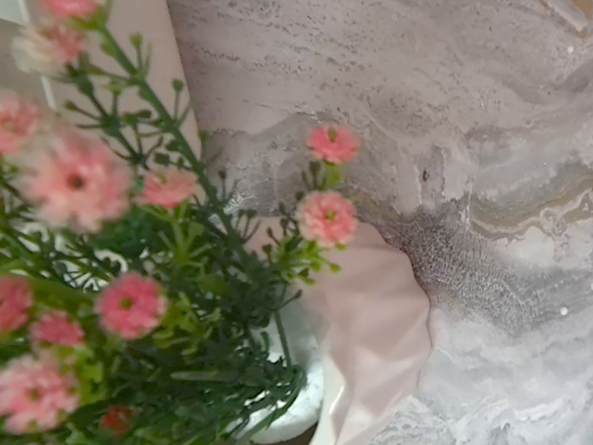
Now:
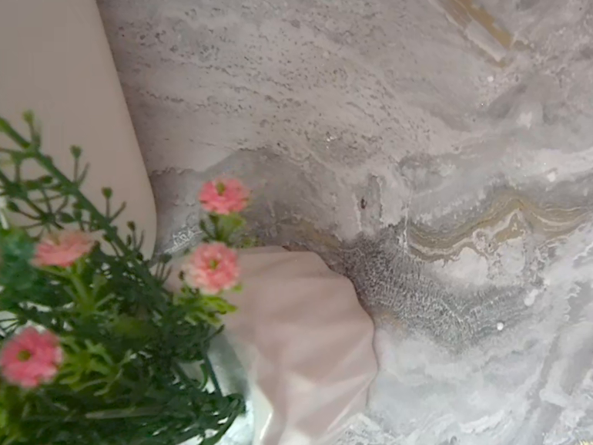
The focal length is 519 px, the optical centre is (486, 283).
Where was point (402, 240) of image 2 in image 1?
[464, 215]
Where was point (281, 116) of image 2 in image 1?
[342, 79]
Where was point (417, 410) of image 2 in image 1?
[470, 394]
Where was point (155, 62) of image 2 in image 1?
[211, 17]
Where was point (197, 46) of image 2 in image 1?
[257, 2]
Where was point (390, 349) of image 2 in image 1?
[445, 329]
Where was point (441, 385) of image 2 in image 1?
[497, 369]
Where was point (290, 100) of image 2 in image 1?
[353, 63]
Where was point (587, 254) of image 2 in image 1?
out of view
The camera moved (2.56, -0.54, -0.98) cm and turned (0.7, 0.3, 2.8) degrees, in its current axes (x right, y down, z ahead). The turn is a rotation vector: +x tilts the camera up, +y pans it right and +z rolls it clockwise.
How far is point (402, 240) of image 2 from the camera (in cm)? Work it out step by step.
Match in image 1: (464, 215)
Lens distortion: small
Corrected for the turn = (464, 215) rotated by (-0.7, -0.3, -2.8) degrees = (458, 223)
Disparity in x = 458 - 402 = 56 px
Pixels from centre = 458 - 486 = -28 px
Depth = (focal length * move right - pixels from centre * move ahead) / disparity = (519 * 2.56 - (-28) * (-0.98)) / 56 = (1328.64 - 27.44) / 56 = 1301.2 / 56 = 23.2 cm
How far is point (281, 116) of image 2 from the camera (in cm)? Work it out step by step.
Match in image 1: (342, 79)
Lens distortion: small, but non-square pixels can throw off triangulation
Estimated depth ≈ 23.5 cm
